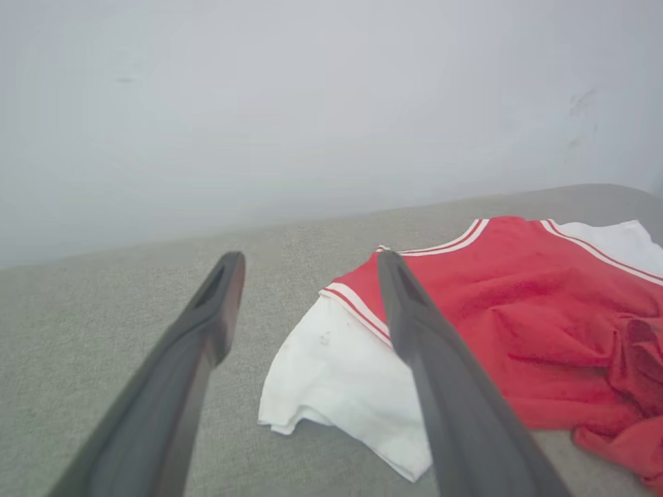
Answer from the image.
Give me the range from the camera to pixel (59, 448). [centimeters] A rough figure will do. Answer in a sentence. Pixel (59, 448) appears at a camera distance of 20 centimeters.
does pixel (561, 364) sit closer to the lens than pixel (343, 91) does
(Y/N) Y.
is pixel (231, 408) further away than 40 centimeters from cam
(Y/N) N.
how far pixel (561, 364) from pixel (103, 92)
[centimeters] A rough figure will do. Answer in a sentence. Pixel (103, 92) lies at a distance from pixel (561, 364) of about 56 centimeters.
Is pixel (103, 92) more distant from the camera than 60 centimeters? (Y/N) N.
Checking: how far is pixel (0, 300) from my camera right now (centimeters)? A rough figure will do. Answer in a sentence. The range from the camera to pixel (0, 300) is 31 centimeters.
